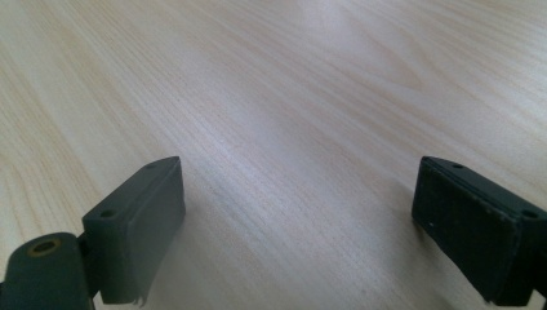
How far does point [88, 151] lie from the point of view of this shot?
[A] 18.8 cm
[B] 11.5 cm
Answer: B
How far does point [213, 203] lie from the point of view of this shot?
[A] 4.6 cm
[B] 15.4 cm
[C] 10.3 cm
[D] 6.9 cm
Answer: C
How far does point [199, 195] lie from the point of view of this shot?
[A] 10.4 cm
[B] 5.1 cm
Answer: A
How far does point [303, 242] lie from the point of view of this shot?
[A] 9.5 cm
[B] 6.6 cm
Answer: A
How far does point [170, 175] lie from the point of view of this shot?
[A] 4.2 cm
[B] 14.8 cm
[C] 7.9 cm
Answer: C
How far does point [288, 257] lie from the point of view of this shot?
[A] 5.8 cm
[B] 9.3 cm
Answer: B
